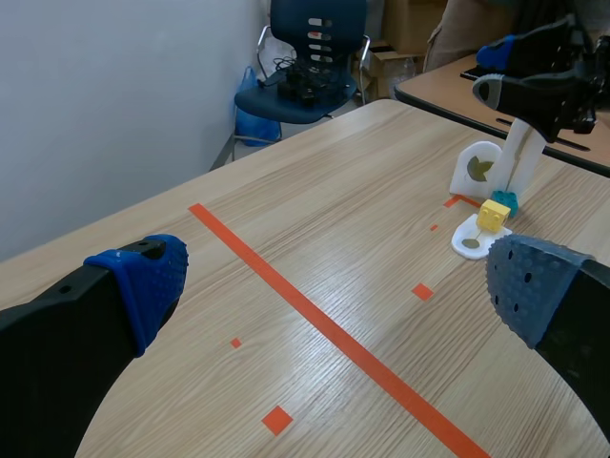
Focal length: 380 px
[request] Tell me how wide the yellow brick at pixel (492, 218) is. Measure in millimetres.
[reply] 33 millimetres
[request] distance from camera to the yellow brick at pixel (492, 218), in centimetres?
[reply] 49.2 centimetres
